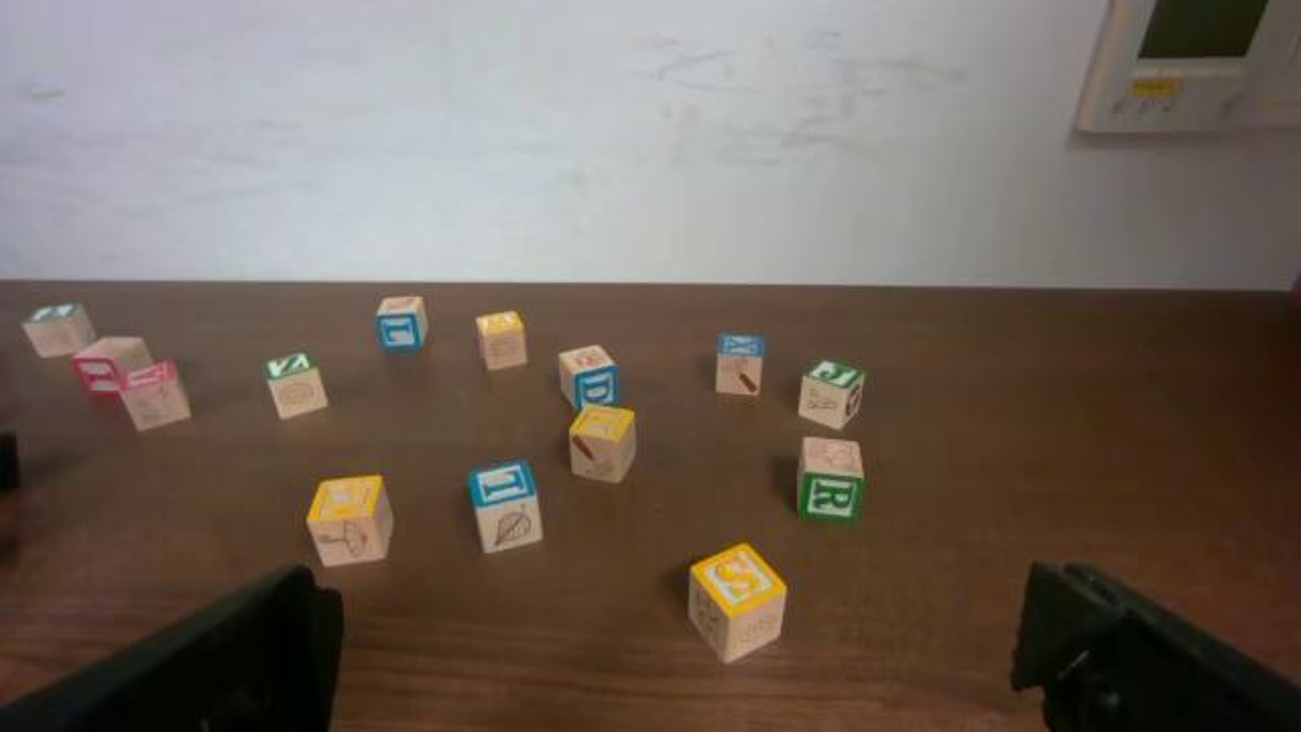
Which way, left or right in the image, would the green R-sided cube at <828, 489> be shoved if the W-sided cube at <503, 489> were pushed straight into it? -> right
If the W-sided cube at <503, 489> stays put and the green R-sided cube at <828, 489> is nudged so they touch, which way is the green R-sided cube at <828, 489> nudged, left or right, as the camera sees it? -> left
